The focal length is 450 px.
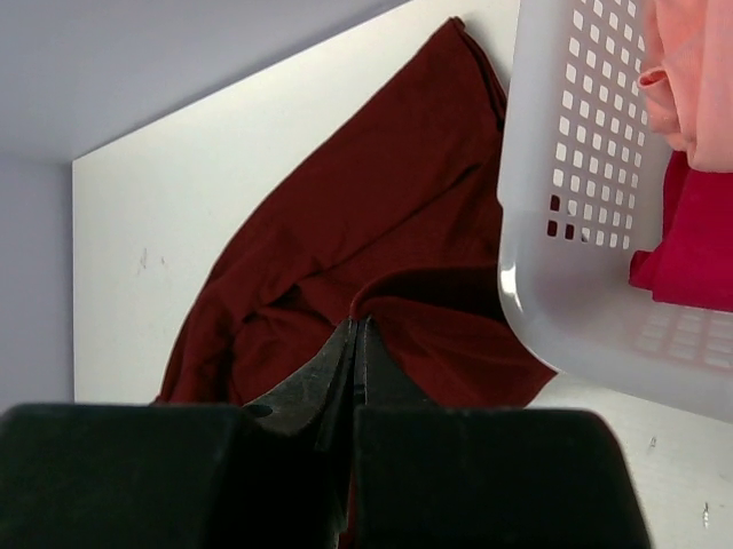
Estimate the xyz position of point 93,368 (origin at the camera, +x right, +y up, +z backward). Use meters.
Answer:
(-0.431, -0.148, -0.681)

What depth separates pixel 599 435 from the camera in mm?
33

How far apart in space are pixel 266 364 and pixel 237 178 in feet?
0.620

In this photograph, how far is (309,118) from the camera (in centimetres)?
39.4

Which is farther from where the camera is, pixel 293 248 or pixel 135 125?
pixel 135 125

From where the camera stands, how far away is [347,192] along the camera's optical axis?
35.9 cm

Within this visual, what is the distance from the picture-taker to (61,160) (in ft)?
2.348

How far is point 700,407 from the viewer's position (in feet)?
0.452

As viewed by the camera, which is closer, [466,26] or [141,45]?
[466,26]

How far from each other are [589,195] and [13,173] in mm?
820

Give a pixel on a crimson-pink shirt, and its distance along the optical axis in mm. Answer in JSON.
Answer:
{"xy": [693, 252], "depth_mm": 182}

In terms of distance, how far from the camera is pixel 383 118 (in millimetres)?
335

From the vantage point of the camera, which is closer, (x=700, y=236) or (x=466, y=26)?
(x=700, y=236)

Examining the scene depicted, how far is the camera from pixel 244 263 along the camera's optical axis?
427mm

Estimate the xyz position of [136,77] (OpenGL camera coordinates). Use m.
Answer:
(-0.242, 0.197, -0.451)

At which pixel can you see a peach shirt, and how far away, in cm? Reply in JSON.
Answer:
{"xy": [687, 80], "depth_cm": 15.5}

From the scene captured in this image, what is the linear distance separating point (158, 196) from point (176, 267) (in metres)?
0.099

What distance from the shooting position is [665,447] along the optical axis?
0.760 feet

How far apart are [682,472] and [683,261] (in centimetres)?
11.9
